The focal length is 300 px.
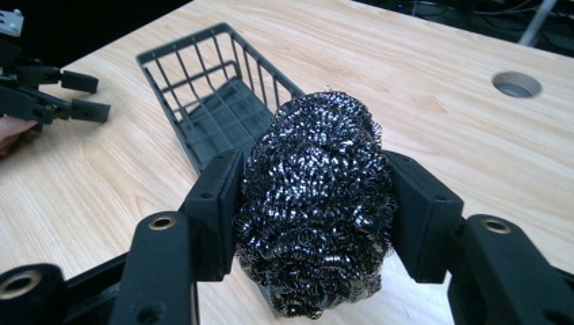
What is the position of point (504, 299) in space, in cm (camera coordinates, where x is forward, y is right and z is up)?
(5.1, 3.8, -2.4)

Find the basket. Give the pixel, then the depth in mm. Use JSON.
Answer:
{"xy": [218, 110], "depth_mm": 308}

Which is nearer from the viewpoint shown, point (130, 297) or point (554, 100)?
point (130, 297)

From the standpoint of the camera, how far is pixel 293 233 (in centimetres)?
7.5

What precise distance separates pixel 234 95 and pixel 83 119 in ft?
0.622

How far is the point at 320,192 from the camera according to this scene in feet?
0.253

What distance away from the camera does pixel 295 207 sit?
0.076m

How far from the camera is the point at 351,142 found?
83 millimetres

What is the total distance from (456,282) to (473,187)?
0.227 meters

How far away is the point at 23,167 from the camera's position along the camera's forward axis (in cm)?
33.6

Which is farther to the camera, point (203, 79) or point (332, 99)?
point (203, 79)

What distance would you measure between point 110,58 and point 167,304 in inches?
21.12

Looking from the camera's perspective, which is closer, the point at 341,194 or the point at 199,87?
the point at 341,194

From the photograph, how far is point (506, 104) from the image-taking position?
1.042 feet

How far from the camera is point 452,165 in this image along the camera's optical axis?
0.276m

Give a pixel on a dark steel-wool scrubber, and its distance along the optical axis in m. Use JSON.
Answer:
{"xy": [314, 203], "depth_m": 0.076}

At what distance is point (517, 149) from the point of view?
28.0cm

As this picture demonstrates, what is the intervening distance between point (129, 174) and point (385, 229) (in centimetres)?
30.3

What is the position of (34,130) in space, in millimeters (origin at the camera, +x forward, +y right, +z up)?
(369, -319, 40)
